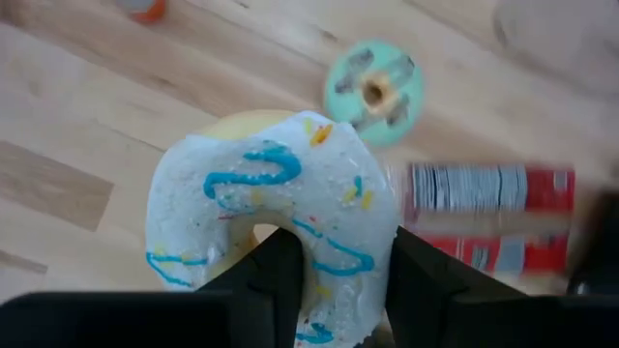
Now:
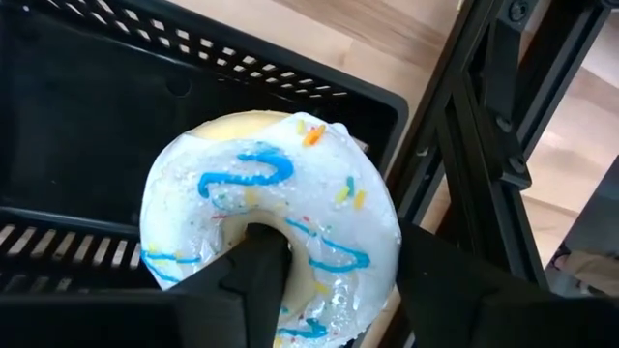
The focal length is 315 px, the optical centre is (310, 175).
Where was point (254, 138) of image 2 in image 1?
moved
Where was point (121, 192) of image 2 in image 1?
out of view
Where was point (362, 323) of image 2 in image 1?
moved
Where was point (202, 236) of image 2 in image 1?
moved
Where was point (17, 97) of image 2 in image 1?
out of view
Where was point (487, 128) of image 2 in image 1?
out of view
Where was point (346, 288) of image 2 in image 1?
moved
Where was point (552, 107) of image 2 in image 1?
out of view
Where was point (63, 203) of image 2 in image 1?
out of view
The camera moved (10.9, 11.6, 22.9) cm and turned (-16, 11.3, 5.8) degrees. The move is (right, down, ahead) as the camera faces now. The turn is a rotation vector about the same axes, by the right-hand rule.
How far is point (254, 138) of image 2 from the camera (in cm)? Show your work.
Match in image 1: it moved, so can't triangulate
Estimated depth ≈ 7.7 cm
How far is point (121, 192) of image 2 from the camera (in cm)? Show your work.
Match in image 1: out of view, so can't triangulate
Estimated depth ≈ 14.3 cm
